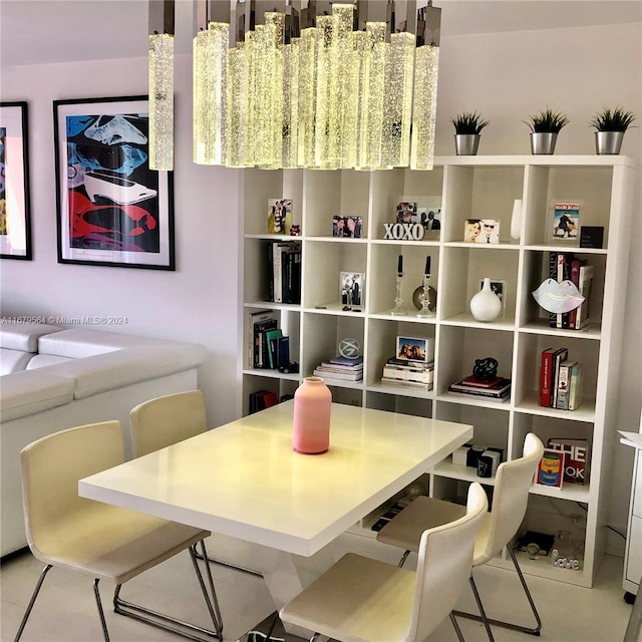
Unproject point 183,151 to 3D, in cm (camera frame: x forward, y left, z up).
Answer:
(444, 79, 97)

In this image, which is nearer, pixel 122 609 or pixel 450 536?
pixel 450 536

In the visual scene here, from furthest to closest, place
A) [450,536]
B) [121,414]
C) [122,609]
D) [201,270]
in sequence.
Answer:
[201,270] → [121,414] → [122,609] → [450,536]

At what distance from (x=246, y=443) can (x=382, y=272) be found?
1.30 m

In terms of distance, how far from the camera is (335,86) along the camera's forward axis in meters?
2.05

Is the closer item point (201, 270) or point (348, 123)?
point (348, 123)

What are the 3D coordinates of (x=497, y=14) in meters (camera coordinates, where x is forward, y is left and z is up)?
(3.22, -0.73, 1.27)

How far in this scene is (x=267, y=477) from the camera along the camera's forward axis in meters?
2.42

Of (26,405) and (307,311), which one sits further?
(307,311)

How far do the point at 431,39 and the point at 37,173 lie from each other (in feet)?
11.7

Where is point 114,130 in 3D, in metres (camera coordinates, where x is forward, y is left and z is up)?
(4.60, 1.22, 1.13)

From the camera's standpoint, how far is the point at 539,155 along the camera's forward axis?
10.5 ft

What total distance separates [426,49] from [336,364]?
1949mm

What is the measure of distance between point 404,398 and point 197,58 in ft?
7.64

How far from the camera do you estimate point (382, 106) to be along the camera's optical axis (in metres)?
2.04

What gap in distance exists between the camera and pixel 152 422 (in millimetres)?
3027

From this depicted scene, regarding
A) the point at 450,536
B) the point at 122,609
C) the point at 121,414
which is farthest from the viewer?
the point at 121,414

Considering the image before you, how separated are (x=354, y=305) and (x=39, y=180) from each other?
2.40 m

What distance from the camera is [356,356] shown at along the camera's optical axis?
3.84 m

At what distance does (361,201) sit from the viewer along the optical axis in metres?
3.97

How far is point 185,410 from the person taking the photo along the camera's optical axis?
10.5ft

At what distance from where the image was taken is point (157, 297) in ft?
15.2

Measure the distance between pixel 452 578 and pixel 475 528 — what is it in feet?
0.49
